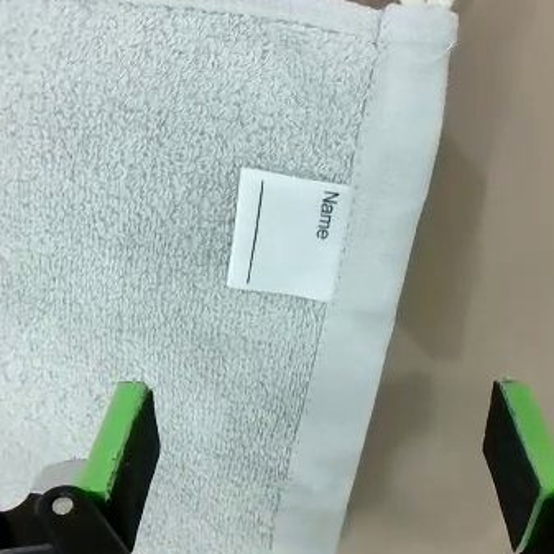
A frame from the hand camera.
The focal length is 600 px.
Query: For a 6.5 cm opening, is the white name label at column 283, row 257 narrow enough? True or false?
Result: true
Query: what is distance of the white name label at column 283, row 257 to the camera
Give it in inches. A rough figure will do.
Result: approx. 6 in
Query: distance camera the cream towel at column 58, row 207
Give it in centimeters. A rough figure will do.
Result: approx. 15 cm
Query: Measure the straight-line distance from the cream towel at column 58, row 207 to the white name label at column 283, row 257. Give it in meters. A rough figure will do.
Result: approx. 0.06 m
